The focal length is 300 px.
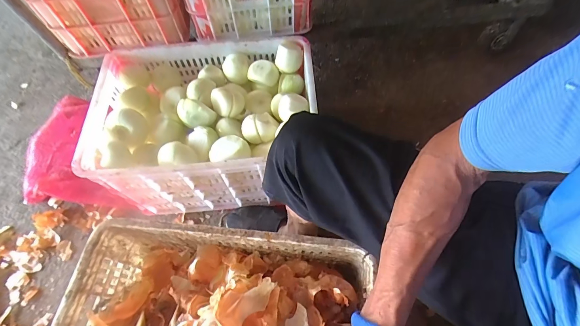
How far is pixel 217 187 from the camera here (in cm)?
67.1

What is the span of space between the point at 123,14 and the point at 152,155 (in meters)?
0.31

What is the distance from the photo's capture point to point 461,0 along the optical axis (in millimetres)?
782

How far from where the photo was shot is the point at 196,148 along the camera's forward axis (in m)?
0.61

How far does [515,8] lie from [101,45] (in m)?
1.04

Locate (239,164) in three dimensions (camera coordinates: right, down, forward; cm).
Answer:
(-9.7, 0.3, 57.2)

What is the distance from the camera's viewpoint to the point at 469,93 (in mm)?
892

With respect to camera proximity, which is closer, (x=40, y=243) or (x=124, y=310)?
(x=124, y=310)

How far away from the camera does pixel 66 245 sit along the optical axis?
2.396 feet

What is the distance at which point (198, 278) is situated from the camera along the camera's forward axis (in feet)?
1.77

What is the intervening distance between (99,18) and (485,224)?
800mm

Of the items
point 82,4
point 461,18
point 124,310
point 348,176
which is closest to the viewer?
point 348,176

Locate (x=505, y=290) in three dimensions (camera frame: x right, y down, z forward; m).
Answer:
(0.267, 0.159, 0.368)

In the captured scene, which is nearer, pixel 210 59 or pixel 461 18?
pixel 210 59

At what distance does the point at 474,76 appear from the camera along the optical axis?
864mm

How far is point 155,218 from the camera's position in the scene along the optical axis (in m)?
0.77

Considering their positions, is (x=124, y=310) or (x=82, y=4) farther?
(x=82, y=4)

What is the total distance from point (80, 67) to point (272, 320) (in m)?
0.73

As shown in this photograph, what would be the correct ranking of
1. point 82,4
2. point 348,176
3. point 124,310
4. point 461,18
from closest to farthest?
point 348,176, point 124,310, point 82,4, point 461,18

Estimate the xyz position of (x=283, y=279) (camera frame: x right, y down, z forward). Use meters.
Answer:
(-0.012, 0.206, 0.529)

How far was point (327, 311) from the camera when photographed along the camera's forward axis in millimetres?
536

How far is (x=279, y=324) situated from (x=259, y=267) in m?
0.11

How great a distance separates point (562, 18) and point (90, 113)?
121.5 cm
